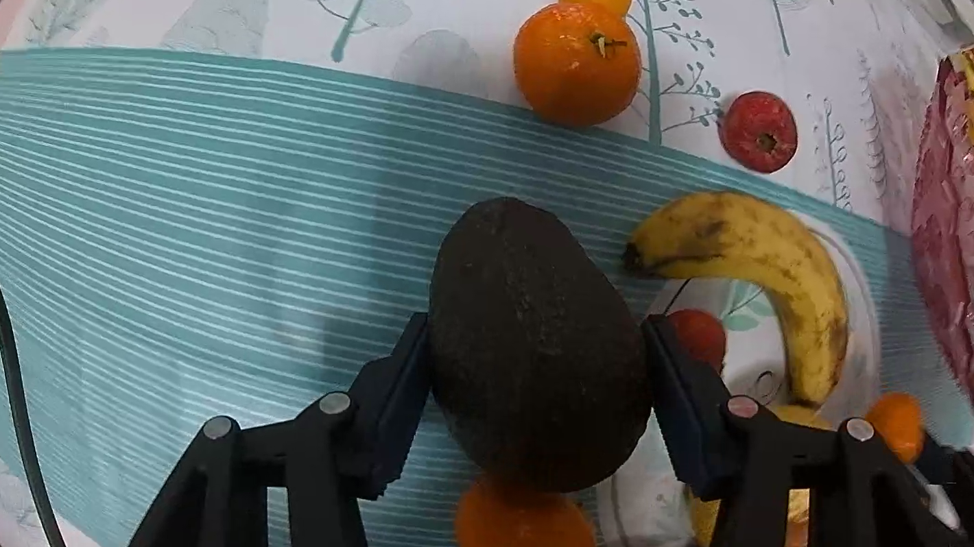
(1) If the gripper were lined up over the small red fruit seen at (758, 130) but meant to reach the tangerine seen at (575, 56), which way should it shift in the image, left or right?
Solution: Left.
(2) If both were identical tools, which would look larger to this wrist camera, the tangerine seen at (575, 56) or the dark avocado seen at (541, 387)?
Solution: The dark avocado.
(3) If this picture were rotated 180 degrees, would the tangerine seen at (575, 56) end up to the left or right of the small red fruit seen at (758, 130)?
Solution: Right.
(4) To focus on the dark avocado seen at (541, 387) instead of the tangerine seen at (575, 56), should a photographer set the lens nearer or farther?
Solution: Nearer.
